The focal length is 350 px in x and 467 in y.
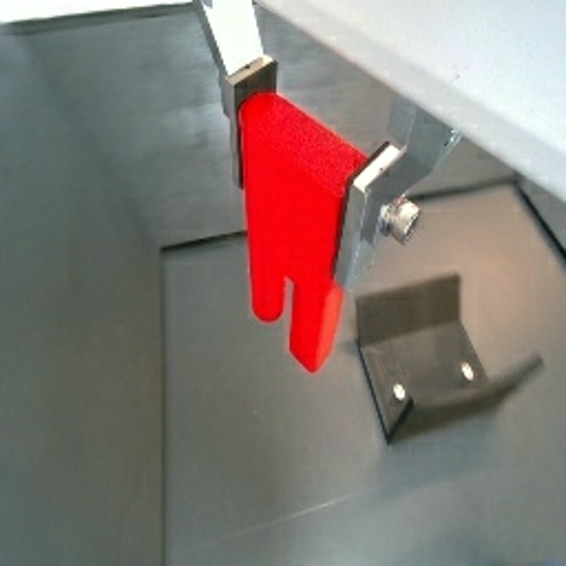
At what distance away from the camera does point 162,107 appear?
403 millimetres

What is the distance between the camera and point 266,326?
1.261 ft

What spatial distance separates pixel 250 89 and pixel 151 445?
25.8 centimetres

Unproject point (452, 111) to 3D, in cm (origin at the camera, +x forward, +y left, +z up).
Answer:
(7.0, -3.6, 2.6)

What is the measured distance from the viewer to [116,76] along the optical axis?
396mm

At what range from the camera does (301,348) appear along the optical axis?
18.9 centimetres

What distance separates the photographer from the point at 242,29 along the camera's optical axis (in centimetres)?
12.9

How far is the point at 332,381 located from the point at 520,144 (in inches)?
12.11

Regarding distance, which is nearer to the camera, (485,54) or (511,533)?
(485,54)

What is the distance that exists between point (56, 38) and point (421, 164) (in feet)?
1.542

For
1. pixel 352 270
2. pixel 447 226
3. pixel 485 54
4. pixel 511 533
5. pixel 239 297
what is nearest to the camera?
pixel 485 54

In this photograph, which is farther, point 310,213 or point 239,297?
point 239,297

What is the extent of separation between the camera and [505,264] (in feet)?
1.407

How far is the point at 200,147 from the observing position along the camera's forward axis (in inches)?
16.36

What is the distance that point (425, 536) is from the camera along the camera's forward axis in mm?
293

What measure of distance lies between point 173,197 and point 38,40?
0.203 m

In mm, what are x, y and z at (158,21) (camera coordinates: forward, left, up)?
(409, 141, 236)

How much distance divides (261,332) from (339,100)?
9.45 inches

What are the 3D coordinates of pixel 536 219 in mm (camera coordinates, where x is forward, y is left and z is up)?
(464, -351, 66)

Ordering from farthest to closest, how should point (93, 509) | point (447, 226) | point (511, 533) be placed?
point (447, 226) → point (511, 533) → point (93, 509)

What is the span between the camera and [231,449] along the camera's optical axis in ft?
1.063

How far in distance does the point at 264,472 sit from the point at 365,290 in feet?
0.635

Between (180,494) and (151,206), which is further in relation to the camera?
(151,206)
